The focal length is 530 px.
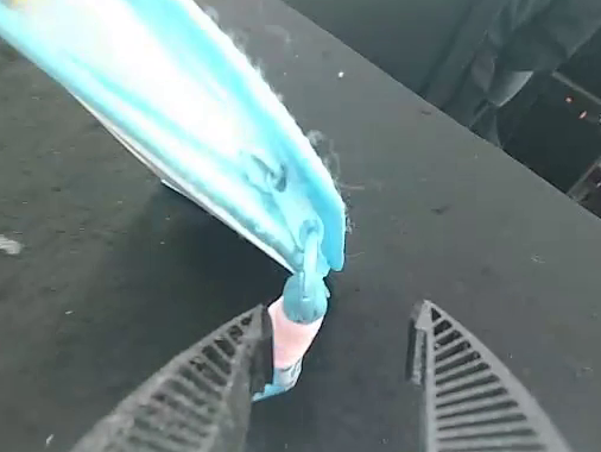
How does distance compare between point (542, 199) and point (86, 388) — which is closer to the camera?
point (86, 388)

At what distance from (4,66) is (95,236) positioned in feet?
0.455

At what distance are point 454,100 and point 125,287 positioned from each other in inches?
21.86

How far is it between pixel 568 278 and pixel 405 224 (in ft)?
0.378

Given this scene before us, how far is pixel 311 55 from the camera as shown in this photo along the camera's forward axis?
0.433m

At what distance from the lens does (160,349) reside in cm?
24.1

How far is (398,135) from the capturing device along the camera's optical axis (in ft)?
1.299

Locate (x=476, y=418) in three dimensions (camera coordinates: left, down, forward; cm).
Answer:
(-3.1, 3.3, 9.1)

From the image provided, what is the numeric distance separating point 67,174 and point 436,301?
21.2 centimetres

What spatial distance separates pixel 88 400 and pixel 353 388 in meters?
0.115

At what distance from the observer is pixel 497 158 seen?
411mm

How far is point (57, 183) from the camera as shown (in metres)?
0.286

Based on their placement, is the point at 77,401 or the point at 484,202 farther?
the point at 484,202

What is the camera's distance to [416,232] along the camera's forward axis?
1.093 feet

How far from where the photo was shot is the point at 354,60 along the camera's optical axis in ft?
1.466

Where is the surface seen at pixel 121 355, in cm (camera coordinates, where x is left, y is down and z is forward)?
(7.7, 5.6, 23.5)

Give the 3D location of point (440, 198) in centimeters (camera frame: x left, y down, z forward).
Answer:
(-9.5, -1.9, 36.2)

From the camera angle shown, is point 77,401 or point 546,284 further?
point 546,284

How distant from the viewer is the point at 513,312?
0.311 m

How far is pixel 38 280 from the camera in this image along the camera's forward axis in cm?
24.8

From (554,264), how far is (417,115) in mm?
153
